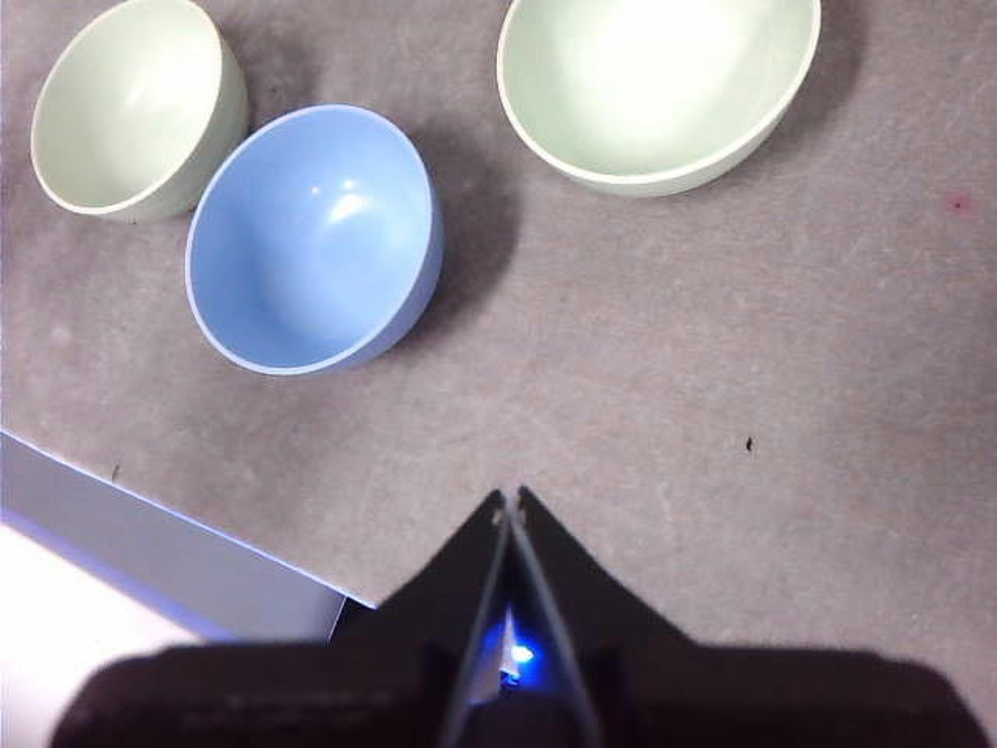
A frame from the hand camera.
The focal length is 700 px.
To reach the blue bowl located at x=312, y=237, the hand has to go left.
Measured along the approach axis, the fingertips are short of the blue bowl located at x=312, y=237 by 281 mm.
